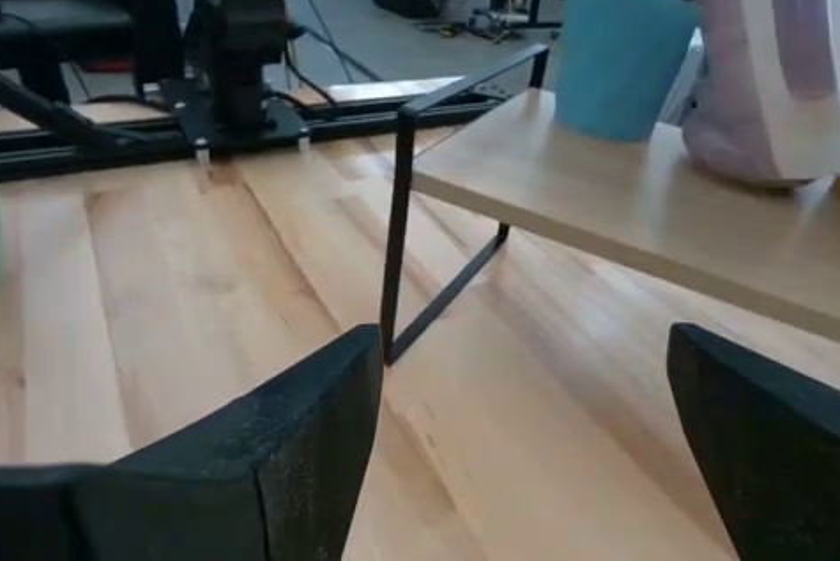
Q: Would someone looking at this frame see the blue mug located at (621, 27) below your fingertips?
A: No
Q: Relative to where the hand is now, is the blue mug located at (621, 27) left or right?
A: Right
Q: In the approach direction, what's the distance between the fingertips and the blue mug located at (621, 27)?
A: 274 mm
